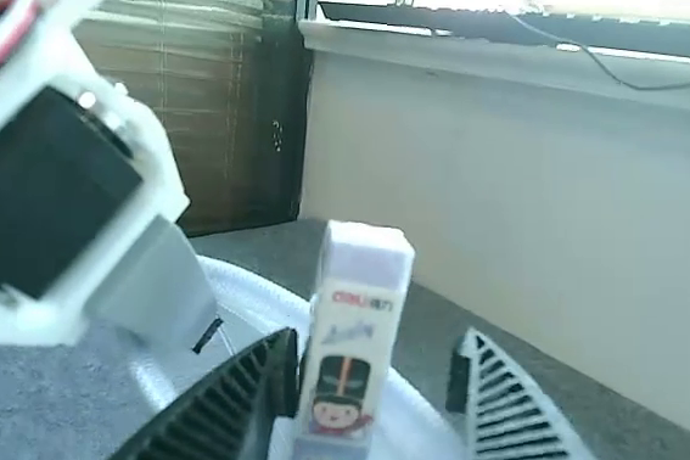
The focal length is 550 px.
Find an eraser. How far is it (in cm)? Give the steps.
Position in the image: (347, 362)
Edges: (305, 359), (386, 375)
Size in pixels = sqrt((386 - 305)^2 + (375 - 359)^2) = 83 px
Actual size ≈ 1.8 cm
Distance = focal length * actual size / size in pixels = 550 * 1.8 / 83 = 11.9 cm
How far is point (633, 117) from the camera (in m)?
0.419
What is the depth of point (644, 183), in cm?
42.5
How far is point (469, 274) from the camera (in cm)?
57.5
